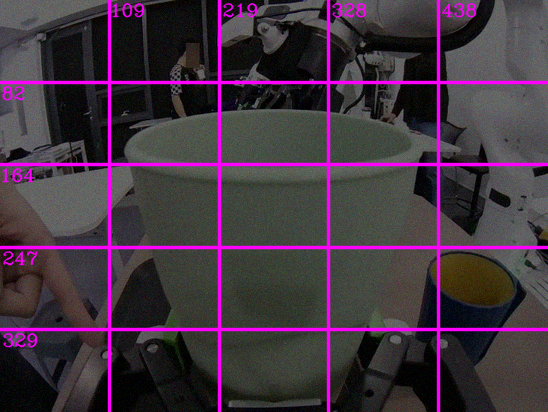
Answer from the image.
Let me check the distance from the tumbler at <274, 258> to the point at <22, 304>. approximately 193 mm
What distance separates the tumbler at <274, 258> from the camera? approximately 63 mm
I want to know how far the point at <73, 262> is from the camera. approximately 2146 mm
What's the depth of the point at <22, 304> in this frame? approximately 149 mm
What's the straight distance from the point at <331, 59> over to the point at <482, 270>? approximately 260 mm
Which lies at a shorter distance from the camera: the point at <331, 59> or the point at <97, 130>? the point at <331, 59>
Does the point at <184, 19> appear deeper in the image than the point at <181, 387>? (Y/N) Y
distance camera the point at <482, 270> approximately 226 mm
